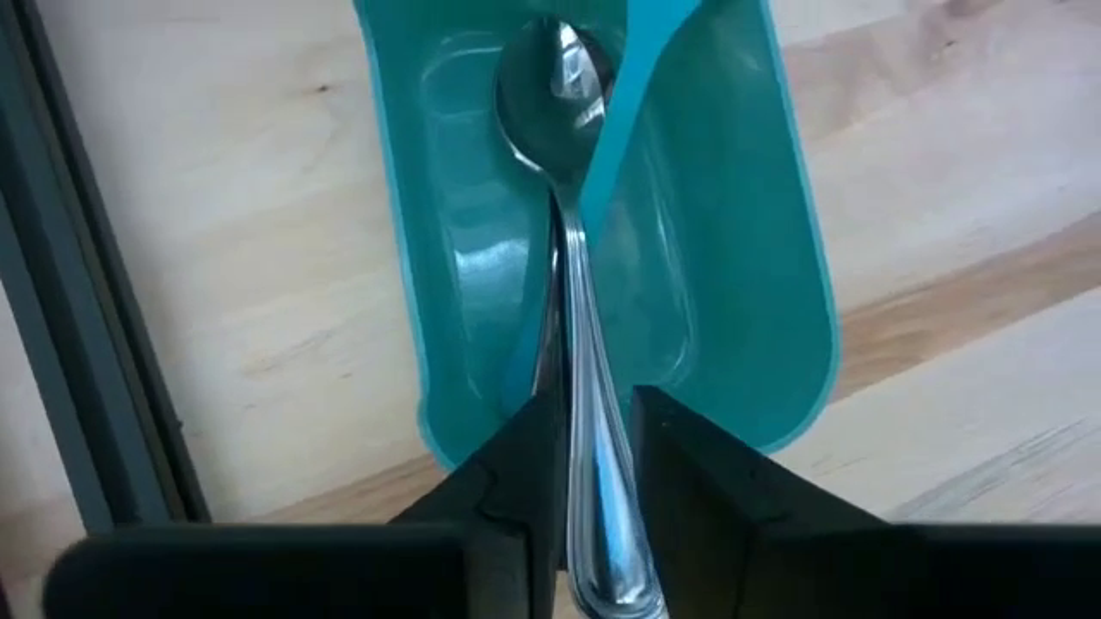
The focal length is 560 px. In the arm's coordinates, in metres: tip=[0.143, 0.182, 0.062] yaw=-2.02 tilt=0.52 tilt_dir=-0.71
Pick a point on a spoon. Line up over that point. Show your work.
Spoon: at (577, 310)
Spot straight below the gripper: (592, 411)
Offset right in the picture ≈ -0.001 m
Offset up in the picture ≈ 0.024 m
Picture right, in the arm's axes = (cos(yaw), sin(yaw)) = (cos(-2.02), sin(-2.02)) = (-0.434, -0.901)
Picture up, in the arm's axes = (-sin(yaw), cos(yaw)) = (0.901, -0.434)
Move = offset right × picture right + offset up × picture up = -0.001 × (-0.434, -0.901) + 0.024 × (0.901, -0.434) = (0.022, -0.010) m
Goal = tip + move = (0.143, 0.182) + (0.022, -0.010) = (0.165, 0.172) m
Length of the move = √(0.022² + (-0.010)²) = 0.024 m
Lined up before moving (within 0.02 m)? 0.024 ≥ 0.02, so no
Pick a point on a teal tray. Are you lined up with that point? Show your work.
Teal tray: at (783, 258)
Spot straight below the gripper: (592, 411)
Offset right in the picture ≈ 0.055 m
Offset up in the picture ≈ 0.039 m
Picture right, in the arm's axes = (cos(yaw), sin(yaw)) = (cos(-2.02), sin(-2.02)) = (-0.434, -0.901)
Picture up, in the arm's axes = (-sin(yaw), cos(yaw)) = (0.901, -0.434)
Move = offset right × picture right + offset up × picture up = 0.055 × (-0.434, -0.901) + 0.039 × (0.901, -0.434) = (0.011, -0.066) m
Goal = tip + move = (0.143, 0.182) + (0.011, -0.066) = (0.154, 0.116) m
Length of the move = √(0.011² + (-0.066)²) = 0.067 m
Lined up (within 0.02 m)? 0.067 ≥ 0.02, so no
